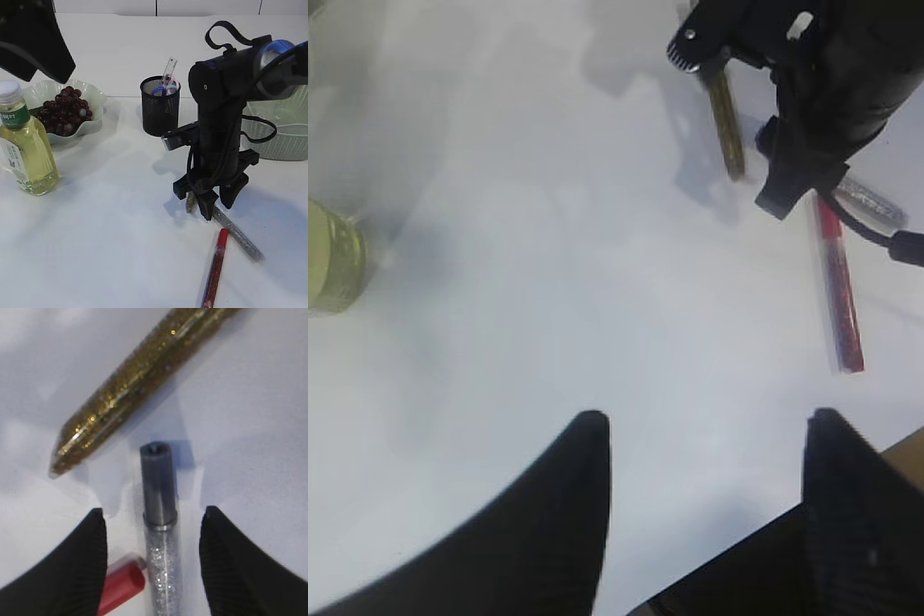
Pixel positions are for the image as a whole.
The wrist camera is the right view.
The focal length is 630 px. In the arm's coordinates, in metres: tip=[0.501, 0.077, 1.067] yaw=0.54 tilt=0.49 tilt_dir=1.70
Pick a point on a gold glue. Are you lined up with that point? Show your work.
Gold glue: at (728, 122)
Where the gripper would land: (605, 368)
Offset right in the image ≈ 0.081 m
Offset up in the image ≈ 0.172 m
Image right, in the arm's axes = (cos(yaw), sin(yaw)) = (cos(0.54), sin(0.54)) = (0.858, 0.514)
Image up, in the arm's axes = (-sin(yaw), cos(yaw)) = (-0.514, 0.858)
Move = offset right × image right + offset up × image up = 0.081 × (0.858, 0.514) + 0.172 × (-0.514, 0.858) = (-0.019, 0.189) m
Goal = tip + move = (0.501, 0.077) + (-0.019, 0.189) = (0.482, 0.266) m
Distance to move = √((-0.019)² + 0.189²) = 0.190 m
Lined up (within 0.02 m)? 0.190 ≥ 0.02, so no
